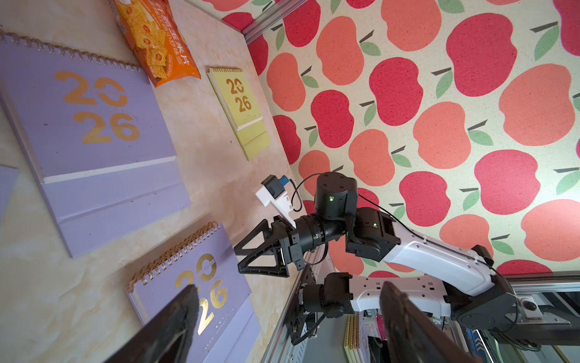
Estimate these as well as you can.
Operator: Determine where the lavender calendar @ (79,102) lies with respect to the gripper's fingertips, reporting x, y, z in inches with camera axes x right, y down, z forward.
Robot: (-9.8, -5.3, 5.8)
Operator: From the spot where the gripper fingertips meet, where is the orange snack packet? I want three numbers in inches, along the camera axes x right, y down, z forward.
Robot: (-8.1, -10.5, 8.0)
